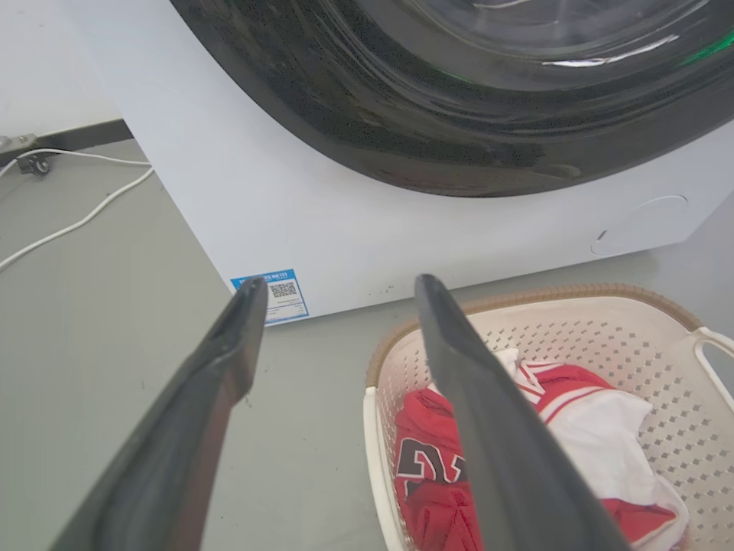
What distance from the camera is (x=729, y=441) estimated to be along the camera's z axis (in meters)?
0.31

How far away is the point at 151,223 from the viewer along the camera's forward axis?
0.69 m

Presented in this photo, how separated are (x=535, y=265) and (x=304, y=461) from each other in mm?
379

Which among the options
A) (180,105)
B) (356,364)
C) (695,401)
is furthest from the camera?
(356,364)

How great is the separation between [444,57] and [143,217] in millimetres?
669

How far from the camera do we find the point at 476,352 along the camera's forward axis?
0.08 m

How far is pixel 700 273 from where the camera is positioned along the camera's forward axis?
1.750 feet

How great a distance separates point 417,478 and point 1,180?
1.10 meters

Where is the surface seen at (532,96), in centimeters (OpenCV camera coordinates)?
(11.5, -12.6, 26.1)

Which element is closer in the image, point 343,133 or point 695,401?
point 343,133

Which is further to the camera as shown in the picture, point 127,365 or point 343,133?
point 127,365

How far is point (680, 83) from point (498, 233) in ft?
0.65

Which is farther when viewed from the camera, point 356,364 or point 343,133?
point 356,364

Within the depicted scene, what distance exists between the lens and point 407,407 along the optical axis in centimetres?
40.8

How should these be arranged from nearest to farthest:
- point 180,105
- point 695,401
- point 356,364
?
point 180,105, point 695,401, point 356,364

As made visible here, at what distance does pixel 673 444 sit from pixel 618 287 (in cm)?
16.1

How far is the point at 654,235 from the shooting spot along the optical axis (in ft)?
1.65

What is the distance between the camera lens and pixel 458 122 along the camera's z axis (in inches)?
10.28

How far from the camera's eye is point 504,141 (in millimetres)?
278

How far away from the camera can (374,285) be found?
46.3cm

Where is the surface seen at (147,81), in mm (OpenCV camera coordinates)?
(-134, -119, 215)

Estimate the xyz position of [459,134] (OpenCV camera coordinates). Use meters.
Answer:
(0.066, -0.101, 0.267)

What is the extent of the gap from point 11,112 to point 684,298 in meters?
1.30
